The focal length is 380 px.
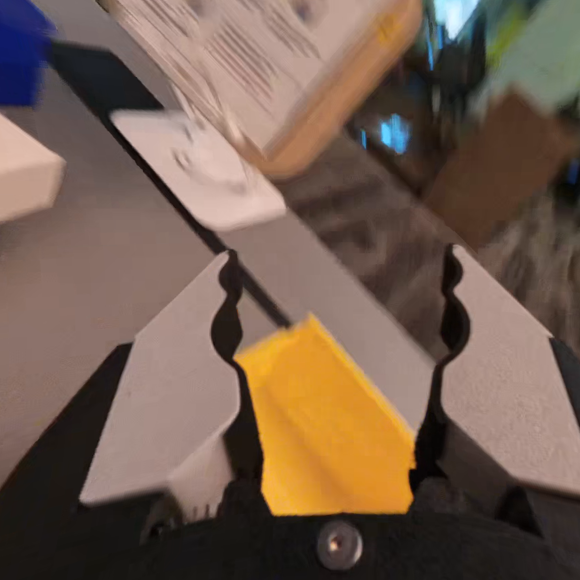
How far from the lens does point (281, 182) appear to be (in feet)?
6.731

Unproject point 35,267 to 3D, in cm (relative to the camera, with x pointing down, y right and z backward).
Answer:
(-2.2, -22.0, -37.8)

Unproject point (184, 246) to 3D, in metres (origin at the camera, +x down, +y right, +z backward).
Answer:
(-0.053, -0.118, -0.470)

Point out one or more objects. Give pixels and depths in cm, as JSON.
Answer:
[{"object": "yellow bin", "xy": [323, 426], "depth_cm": 35.7}]

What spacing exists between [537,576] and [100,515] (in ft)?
0.203

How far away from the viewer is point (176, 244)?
0.466 m

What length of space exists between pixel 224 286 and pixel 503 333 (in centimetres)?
7.7

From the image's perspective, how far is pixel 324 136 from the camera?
0.374 meters

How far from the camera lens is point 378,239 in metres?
2.140

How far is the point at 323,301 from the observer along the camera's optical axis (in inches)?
20.32

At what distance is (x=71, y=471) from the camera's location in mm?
70

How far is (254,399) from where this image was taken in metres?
0.382

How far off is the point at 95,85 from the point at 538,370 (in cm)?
68.1

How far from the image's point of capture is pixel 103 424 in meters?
0.077
